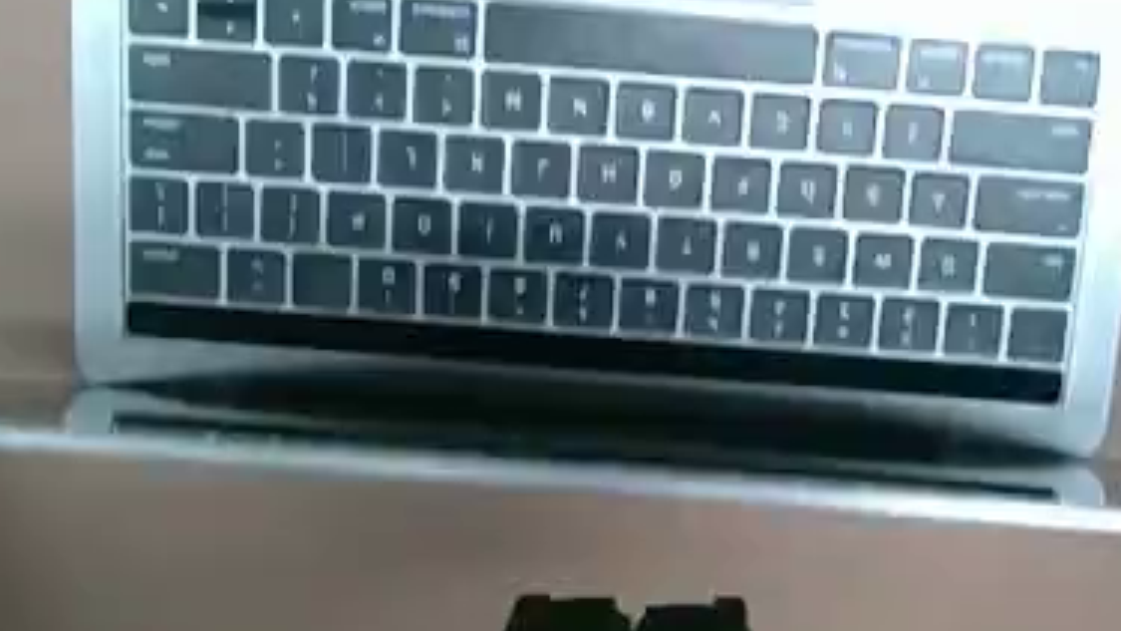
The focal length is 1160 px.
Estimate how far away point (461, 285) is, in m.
0.34
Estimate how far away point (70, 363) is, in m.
0.34
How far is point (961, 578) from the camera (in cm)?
35.9
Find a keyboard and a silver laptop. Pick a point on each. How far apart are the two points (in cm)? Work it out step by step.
Keyboard: pixel (372, 168), depth: about 33.2 cm
Silver laptop: pixel (590, 19), depth: about 32.4 cm
Offset in the image plane: about 7.5 cm
Depth offset = 33.2 - 32.4 = 0.8 cm
Total distance = sqrt(offset in the image plane^2 + depth offset^2) = sqrt(7.5^2 + 0.8^2) = 7.5 cm
